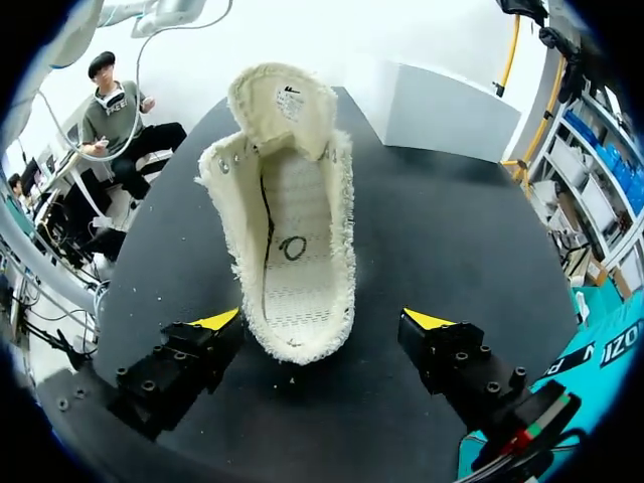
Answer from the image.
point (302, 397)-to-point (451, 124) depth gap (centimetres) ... 14.4
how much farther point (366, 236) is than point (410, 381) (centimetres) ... 7.6
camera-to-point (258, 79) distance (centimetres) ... 11.7
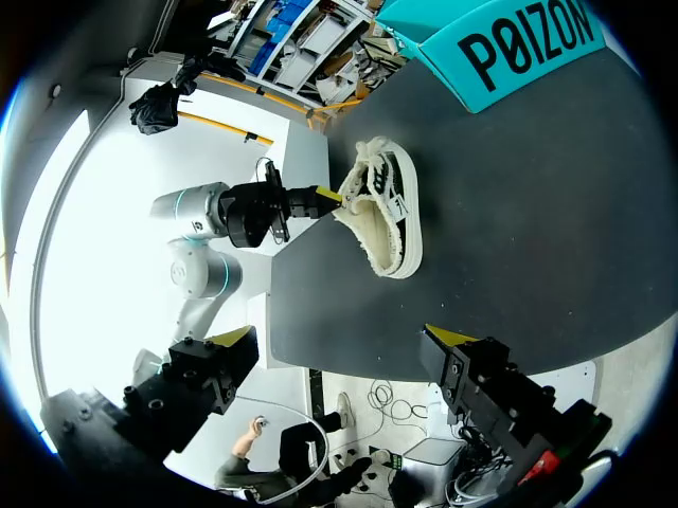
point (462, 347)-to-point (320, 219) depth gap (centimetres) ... 50.6
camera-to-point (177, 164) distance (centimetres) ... 133.4
